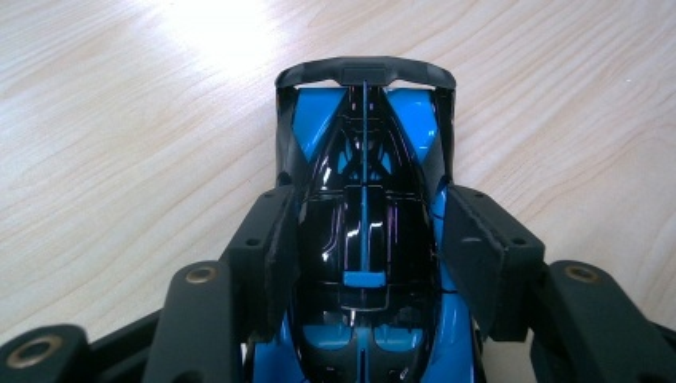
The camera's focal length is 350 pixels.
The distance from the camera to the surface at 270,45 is 19.1 cm.
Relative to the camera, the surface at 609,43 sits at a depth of 18.3 cm.
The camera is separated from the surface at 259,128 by 16.4 cm.
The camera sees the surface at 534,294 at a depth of 6.5 cm.
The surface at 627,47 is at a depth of 18.2 cm.
